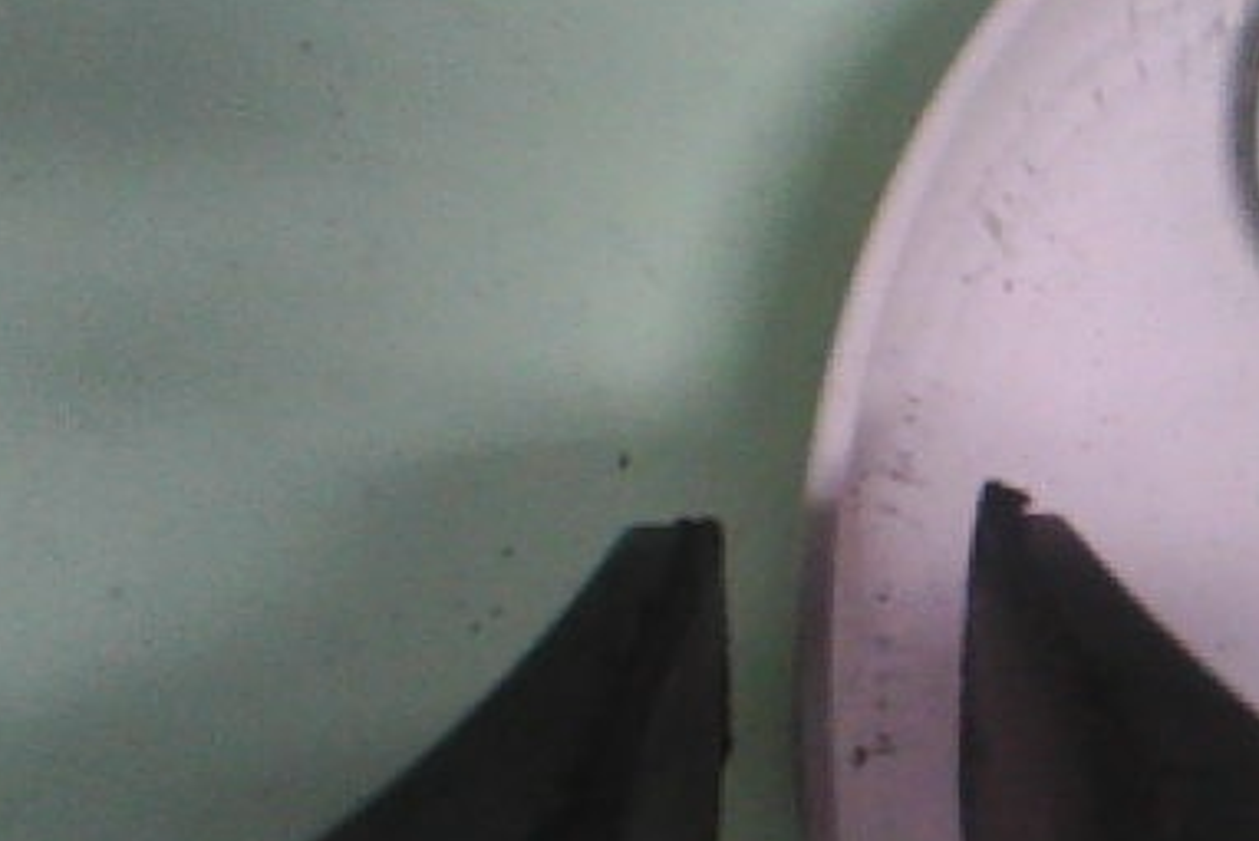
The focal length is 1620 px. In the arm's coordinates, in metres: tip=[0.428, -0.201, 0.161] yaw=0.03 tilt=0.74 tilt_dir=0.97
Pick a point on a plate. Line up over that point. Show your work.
Plate: at (1076, 324)
Where the gripper would land: (764, 708)
Gap right in the image ~ 0.044 m
Gap up in the image ~ 0.038 m
Image right, in the arm's axes = (cos(yaw), sin(yaw)) = (cos(0.03), sin(0.03)) = (1.000, 0.030)
Image up, in the arm's axes = (-sin(yaw), cos(yaw)) = (-0.030, 1.000)
Move = gap right * image right + gap up * image up = 0.044 * (1.000, 0.030) + 0.038 * (-0.030, 1.000) = (0.043, 0.039) m
Goal = tip + move = (0.428, -0.201) + (0.043, 0.039) = (0.471, -0.162) m
Length of the move = sqrt(0.043**2 + 0.039**2) = 0.058 m
Lined up before the move (within 0.02 m)? 0.058 >= 0.02, so no
